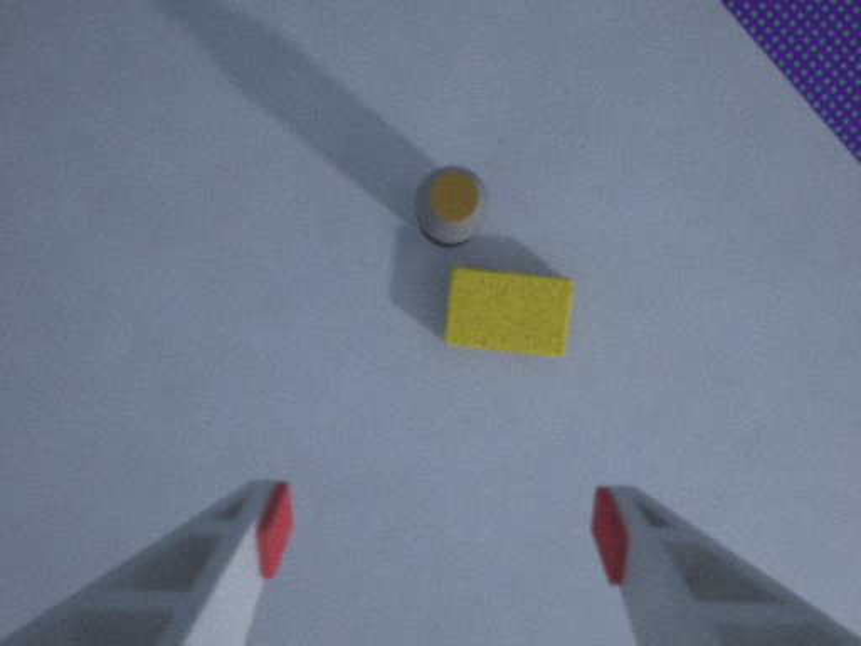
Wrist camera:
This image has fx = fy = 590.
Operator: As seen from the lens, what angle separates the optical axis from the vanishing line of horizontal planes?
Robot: 86 degrees
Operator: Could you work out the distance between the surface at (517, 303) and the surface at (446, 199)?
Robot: 12 cm
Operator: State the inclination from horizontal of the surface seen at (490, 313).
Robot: 0 degrees
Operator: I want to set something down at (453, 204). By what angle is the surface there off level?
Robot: 0 degrees
